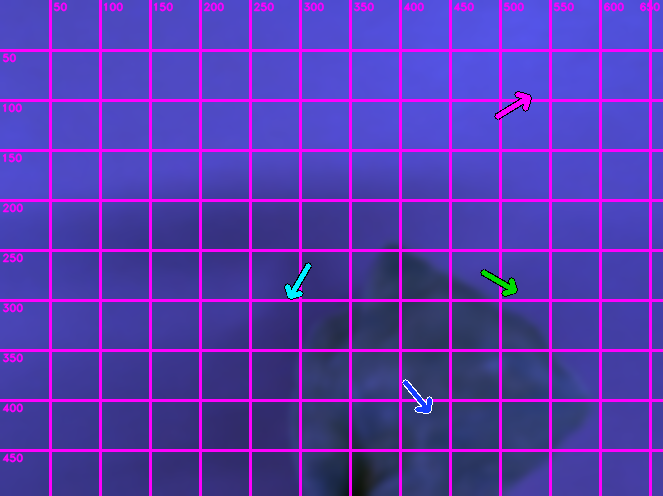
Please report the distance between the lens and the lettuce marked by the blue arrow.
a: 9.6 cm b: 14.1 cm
b
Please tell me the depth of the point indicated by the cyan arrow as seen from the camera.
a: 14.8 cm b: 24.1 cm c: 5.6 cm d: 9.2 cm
b
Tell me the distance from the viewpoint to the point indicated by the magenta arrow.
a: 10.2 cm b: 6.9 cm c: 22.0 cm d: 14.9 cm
c
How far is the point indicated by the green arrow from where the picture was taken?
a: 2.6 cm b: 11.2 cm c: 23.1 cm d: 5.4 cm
c
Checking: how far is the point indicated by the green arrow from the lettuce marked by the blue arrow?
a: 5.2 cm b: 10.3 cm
b
